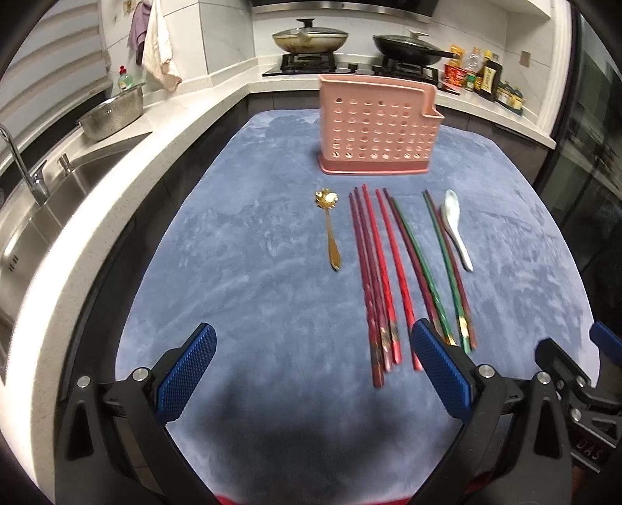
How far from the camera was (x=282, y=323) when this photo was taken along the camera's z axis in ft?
0.703

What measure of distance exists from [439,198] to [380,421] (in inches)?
12.20

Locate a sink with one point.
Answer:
(50, 204)

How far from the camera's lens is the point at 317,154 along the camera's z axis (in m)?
0.394

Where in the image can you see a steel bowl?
[115,117]

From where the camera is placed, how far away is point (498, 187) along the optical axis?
350 millimetres

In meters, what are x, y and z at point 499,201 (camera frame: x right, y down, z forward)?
(0.335, -0.090, 0.322)

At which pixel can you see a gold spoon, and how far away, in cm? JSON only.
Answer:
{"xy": [331, 227], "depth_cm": 28.6}

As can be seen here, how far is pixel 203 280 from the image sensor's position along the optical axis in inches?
9.60

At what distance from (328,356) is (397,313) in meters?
0.079

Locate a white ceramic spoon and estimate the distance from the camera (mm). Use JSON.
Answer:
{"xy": [455, 227], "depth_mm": 276}

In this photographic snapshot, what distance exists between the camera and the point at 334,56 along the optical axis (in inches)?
37.08

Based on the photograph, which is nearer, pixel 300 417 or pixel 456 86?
pixel 300 417

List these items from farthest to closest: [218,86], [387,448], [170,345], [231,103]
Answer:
1. [218,86]
2. [231,103]
3. [170,345]
4. [387,448]

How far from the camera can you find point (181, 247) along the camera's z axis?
27.4 cm

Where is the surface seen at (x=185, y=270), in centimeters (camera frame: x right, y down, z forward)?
(-14.7, 2.1, 25.2)

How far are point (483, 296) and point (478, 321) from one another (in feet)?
0.115

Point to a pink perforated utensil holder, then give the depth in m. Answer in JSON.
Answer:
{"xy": [377, 130], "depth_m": 0.296}

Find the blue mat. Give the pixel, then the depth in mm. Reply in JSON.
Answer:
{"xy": [241, 272], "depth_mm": 249}

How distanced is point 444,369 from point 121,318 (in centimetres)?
37.4

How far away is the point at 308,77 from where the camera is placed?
2.112ft

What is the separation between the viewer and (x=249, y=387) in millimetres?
178

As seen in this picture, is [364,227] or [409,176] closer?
[364,227]
